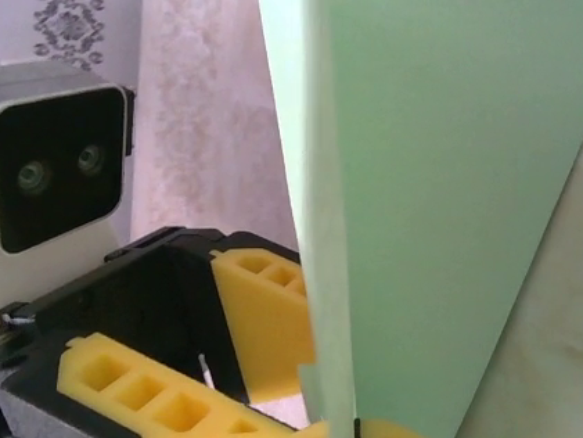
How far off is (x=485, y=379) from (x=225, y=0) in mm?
288

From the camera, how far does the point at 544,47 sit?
0.11 meters

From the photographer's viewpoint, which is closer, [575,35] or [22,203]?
[575,35]

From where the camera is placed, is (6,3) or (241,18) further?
(6,3)

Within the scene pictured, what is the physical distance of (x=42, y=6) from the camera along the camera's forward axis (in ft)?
2.08

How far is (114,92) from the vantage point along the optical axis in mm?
161

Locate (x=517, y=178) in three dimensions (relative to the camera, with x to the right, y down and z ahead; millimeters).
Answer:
(49, -9, 115)

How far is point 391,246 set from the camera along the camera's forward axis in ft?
0.41

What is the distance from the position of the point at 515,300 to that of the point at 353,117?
5.8 cm

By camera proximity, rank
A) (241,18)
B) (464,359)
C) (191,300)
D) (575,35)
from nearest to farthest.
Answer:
(575,35) < (464,359) < (191,300) < (241,18)

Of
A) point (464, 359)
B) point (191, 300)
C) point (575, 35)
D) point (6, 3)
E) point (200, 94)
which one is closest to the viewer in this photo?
point (575, 35)

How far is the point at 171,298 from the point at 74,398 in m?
0.07

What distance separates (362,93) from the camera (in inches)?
4.76

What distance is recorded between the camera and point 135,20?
66.7 centimetres

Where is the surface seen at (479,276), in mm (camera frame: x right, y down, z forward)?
(43, 13, 122)

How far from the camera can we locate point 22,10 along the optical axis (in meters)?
0.63

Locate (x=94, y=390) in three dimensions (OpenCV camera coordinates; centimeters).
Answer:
(-4.6, 4.0, 13.2)

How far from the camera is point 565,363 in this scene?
112mm

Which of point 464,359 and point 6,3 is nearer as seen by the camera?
point 464,359

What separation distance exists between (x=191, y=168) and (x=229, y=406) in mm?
314

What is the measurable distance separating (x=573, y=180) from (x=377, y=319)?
0.06 metres

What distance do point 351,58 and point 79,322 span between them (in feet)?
0.35

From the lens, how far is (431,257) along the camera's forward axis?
122 millimetres
